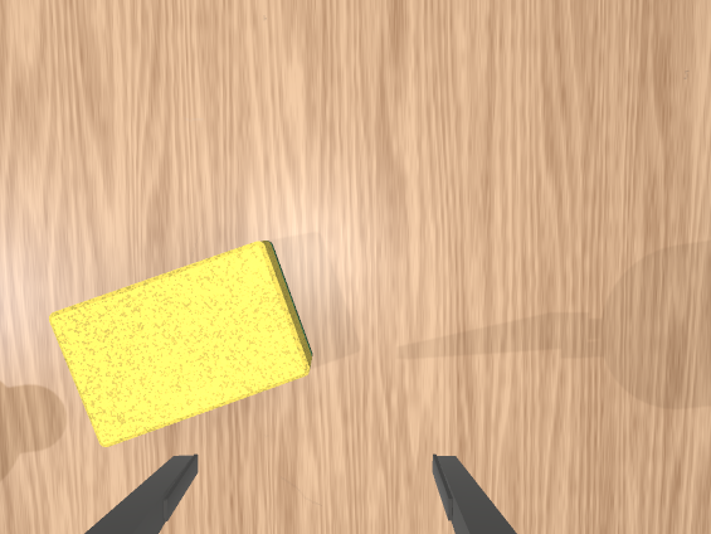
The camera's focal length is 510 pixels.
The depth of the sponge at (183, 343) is 8.6 in.
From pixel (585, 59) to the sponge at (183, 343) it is 9.1 in.
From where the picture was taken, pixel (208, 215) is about 9.7 in away.
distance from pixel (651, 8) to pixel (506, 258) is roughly 5.6 in
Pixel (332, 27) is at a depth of 9.6 in.
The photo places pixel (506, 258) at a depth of 10.0 in.
